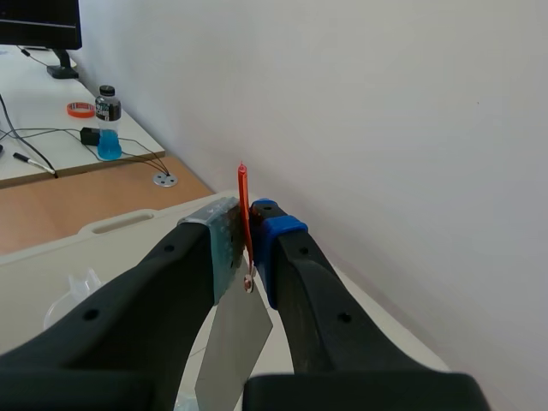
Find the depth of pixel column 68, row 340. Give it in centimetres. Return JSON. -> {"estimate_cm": 5.7}
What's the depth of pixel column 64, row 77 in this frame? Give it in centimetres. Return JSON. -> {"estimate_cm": 139.8}
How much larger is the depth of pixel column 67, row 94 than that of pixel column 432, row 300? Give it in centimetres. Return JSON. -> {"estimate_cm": 63.9}
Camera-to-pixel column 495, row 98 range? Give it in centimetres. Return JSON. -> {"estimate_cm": 48.9}
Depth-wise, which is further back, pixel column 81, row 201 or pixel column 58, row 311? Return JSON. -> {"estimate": "pixel column 81, row 201"}
